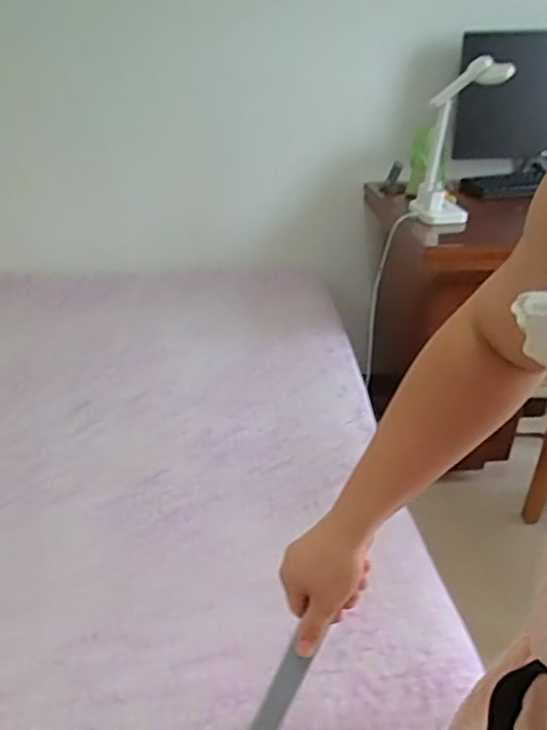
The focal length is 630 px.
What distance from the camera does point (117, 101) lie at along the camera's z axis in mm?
1034

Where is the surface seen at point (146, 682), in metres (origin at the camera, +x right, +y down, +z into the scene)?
(-0.165, 0.411, 0.809)

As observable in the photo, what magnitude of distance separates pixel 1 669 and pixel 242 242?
4.425 ft

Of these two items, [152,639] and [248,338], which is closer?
[152,639]

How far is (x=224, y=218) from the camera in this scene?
1753 mm

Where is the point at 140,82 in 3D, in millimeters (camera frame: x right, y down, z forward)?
(-219, -462, 1026)

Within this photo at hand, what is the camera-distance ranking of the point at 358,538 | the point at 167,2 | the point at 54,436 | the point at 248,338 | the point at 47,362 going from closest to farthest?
the point at 358,538, the point at 167,2, the point at 54,436, the point at 47,362, the point at 248,338

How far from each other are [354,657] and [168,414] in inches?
26.29

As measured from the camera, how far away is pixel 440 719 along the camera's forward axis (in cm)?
75.7

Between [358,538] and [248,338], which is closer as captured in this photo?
[358,538]

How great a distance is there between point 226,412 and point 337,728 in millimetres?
720

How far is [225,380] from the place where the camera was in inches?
58.68

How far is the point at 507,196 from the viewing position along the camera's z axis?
1.714 m

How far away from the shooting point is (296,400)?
1.408 m

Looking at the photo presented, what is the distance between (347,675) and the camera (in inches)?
31.62

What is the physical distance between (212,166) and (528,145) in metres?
0.956

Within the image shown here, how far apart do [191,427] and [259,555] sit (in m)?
0.386

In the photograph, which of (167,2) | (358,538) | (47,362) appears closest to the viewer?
(358,538)

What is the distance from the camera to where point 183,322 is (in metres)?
1.792

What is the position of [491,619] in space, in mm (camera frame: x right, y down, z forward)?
(618, 726, 1832)

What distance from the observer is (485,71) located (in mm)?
1432

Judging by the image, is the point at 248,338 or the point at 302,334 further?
the point at 248,338

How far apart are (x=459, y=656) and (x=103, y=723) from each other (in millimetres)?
458
